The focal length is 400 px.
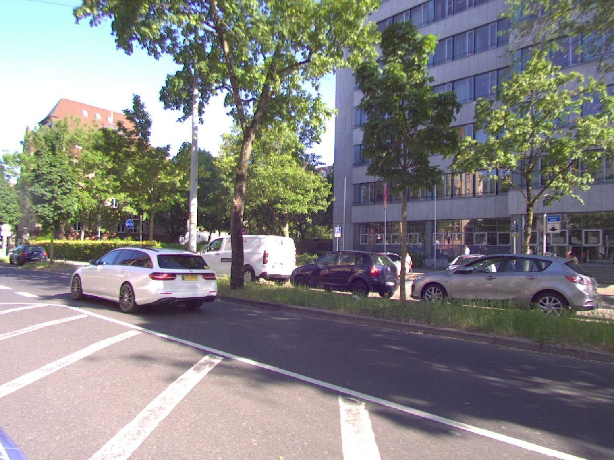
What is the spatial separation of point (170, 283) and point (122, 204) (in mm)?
51670

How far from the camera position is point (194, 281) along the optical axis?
8087mm

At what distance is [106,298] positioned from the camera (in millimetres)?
9631

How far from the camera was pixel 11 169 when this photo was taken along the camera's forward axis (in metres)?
40.3

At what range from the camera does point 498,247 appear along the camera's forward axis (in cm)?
3036

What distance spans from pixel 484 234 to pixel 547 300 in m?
23.9

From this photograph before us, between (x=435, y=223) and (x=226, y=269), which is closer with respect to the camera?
(x=226, y=269)

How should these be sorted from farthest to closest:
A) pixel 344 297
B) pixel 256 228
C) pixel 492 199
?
pixel 256 228, pixel 492 199, pixel 344 297

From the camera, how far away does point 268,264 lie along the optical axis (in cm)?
1517

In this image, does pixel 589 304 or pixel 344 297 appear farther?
pixel 344 297

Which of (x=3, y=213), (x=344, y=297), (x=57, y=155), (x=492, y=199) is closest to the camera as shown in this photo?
(x=344, y=297)

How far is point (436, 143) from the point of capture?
9.54 m

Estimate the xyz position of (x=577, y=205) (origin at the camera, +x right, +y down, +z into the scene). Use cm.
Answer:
(1693, -153, 2499)

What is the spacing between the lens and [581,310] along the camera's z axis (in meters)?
7.33

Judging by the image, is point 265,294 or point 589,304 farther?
point 265,294

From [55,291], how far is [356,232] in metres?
29.3

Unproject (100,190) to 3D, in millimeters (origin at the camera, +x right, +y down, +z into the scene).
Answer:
(-22291, -4210, 43649)

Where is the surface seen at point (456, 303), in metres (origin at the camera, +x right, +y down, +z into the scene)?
(3.69, 1.77, 9.86)

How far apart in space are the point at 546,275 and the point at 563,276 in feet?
1.05

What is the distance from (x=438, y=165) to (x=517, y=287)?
3252 millimetres

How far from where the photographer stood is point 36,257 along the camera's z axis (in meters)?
28.2

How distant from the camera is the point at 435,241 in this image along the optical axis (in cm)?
3096

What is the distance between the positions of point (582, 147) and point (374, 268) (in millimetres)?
10201
